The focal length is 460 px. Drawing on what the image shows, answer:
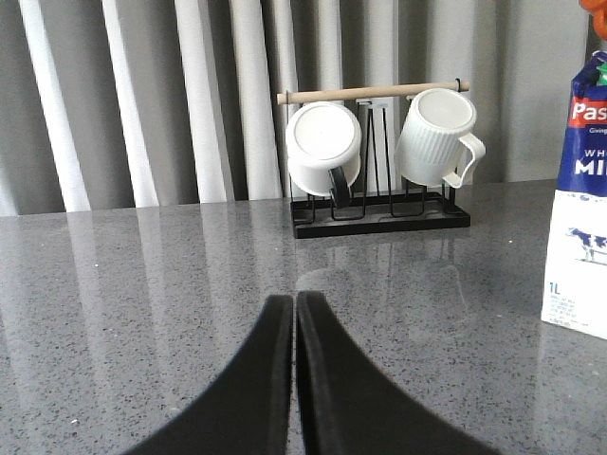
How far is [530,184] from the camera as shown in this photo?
782mm

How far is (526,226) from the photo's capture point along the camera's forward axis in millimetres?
593

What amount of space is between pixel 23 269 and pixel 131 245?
0.397 ft

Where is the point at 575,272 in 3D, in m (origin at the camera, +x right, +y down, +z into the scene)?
(0.199, 0.048, 0.345)

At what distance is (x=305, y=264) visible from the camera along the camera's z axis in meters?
0.512

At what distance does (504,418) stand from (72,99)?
29.21 inches

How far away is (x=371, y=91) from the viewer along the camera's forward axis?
0.606m

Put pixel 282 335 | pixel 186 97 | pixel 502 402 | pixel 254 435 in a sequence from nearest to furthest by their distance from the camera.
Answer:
pixel 254 435 < pixel 282 335 < pixel 502 402 < pixel 186 97

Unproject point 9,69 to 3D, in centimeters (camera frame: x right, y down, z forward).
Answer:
(-48.1, -22.4, 76.7)

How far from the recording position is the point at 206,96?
748mm

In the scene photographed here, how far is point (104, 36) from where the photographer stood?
76.7cm

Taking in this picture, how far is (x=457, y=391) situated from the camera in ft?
0.987

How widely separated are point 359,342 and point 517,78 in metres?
0.601

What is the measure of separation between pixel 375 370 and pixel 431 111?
51.2 centimetres

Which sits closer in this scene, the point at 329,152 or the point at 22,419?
the point at 22,419

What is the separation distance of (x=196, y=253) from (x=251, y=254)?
7.0 cm

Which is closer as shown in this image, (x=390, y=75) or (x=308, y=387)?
(x=308, y=387)

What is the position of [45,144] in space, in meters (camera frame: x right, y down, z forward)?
(-0.444, -0.107, 0.806)

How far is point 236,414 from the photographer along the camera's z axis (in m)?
0.067

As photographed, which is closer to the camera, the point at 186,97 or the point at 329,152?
the point at 329,152

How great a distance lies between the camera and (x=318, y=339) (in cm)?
8.8

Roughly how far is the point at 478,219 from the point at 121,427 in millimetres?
500

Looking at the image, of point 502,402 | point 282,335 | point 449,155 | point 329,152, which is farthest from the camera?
point 449,155
